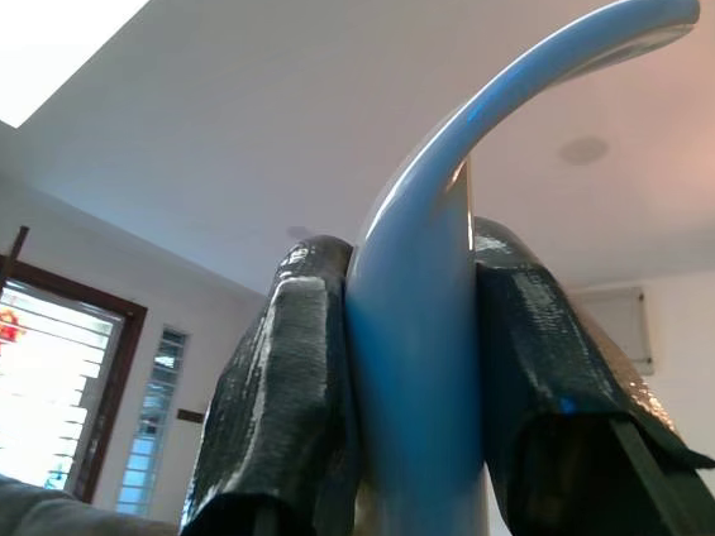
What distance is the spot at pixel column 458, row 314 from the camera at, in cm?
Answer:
7.1 cm
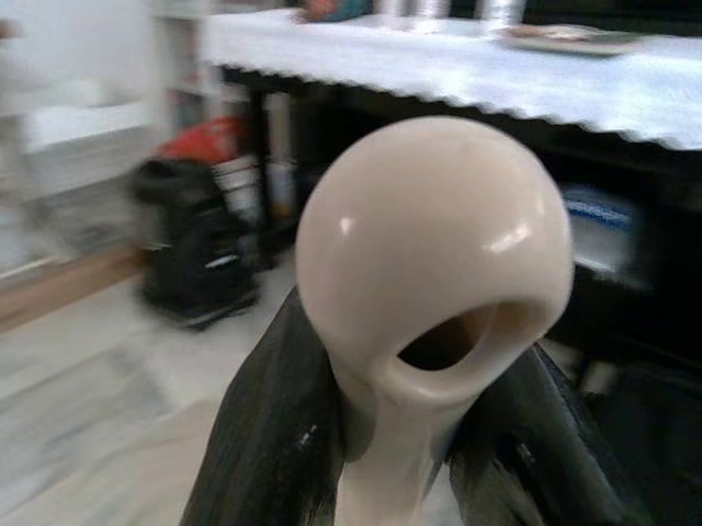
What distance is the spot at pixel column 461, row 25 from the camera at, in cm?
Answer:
94.6 cm
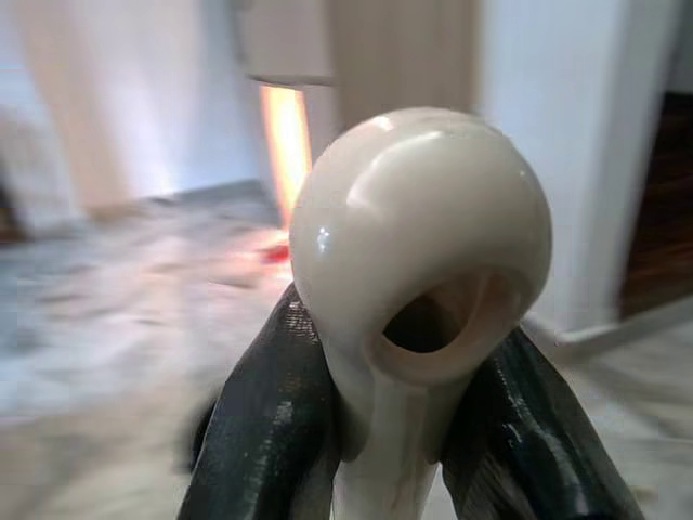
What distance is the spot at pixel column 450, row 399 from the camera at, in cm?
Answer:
6.3 cm
